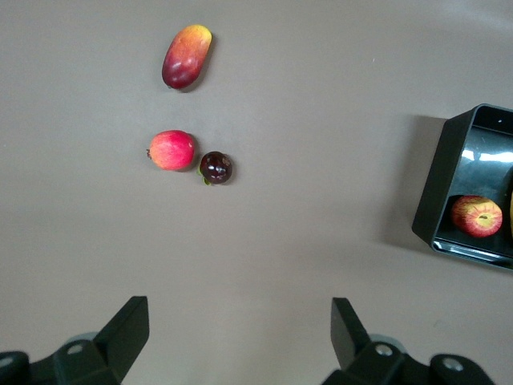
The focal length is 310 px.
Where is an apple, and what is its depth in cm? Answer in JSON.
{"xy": [476, 214], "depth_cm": 52.4}
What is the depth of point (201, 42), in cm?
54.4
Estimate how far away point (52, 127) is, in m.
0.62
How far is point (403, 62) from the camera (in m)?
0.56
